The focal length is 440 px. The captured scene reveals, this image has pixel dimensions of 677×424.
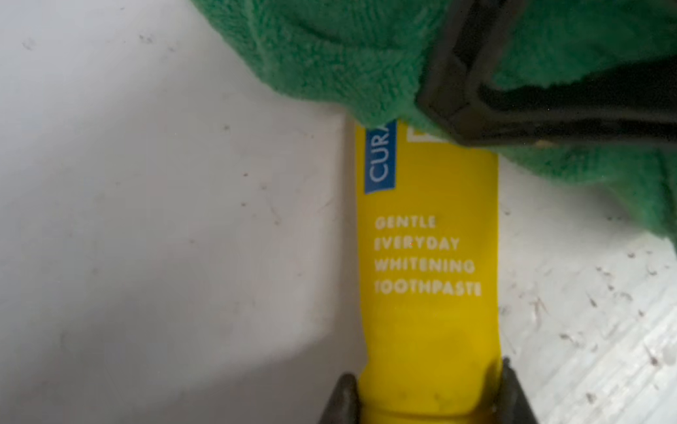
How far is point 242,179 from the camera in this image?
11.8 centimetres

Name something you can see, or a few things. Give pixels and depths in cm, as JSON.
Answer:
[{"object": "yellow toothpaste tube", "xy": [429, 258], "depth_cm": 9.1}]

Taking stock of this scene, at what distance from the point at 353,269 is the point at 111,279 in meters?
0.058

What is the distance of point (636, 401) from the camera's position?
0.324 feet

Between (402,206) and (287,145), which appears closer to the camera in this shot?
(402,206)

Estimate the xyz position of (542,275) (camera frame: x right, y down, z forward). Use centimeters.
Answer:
(5.1, 1.5, 10.5)

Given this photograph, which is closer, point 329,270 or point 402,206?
point 402,206

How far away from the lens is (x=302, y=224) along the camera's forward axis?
0.115 meters

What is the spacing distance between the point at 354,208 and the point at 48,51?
0.092 meters

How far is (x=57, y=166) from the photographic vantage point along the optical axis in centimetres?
12.5

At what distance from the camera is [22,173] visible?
12.6 cm

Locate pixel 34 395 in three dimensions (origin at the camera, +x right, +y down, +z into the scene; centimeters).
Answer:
(-6.6, 3.7, 11.9)

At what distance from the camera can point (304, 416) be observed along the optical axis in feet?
0.362

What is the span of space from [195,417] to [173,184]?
2.01 inches

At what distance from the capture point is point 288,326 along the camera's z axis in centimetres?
11.3

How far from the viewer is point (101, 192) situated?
0.122 m

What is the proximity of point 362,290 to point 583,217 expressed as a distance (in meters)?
0.059
